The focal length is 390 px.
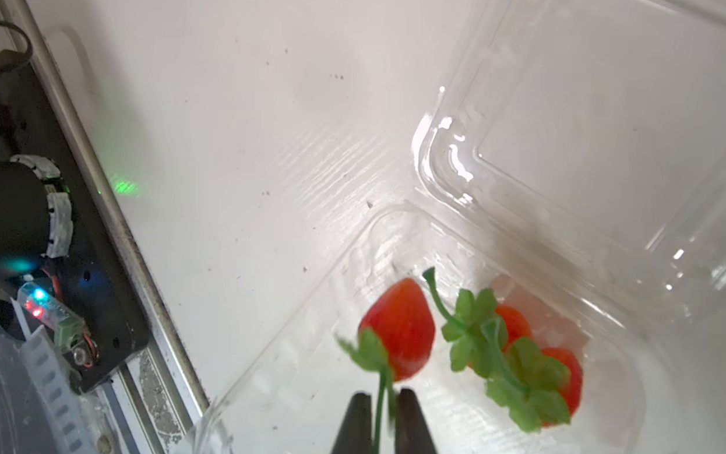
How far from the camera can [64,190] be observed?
9.27 inches

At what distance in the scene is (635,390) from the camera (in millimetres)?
134

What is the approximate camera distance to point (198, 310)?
0.212 metres

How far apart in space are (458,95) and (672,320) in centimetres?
10.0

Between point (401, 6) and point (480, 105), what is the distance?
50 mm

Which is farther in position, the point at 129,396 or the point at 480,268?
the point at 129,396

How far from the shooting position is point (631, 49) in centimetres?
12.2

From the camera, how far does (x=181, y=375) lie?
225 mm

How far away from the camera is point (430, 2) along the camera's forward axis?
14.6cm

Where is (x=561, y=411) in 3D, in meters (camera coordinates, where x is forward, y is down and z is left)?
(0.117, 0.049, -0.058)

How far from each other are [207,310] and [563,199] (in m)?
0.175

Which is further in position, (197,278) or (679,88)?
(197,278)

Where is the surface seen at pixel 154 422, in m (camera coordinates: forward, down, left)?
(0.237, 0.104, 0.120)

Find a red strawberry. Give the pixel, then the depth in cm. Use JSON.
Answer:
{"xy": [401, 328], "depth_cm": 11.2}

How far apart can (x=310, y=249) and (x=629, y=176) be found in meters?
0.126

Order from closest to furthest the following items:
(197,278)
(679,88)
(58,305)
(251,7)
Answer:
(679,88), (251,7), (197,278), (58,305)

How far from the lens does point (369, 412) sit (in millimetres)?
89

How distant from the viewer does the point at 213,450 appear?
8.65 inches
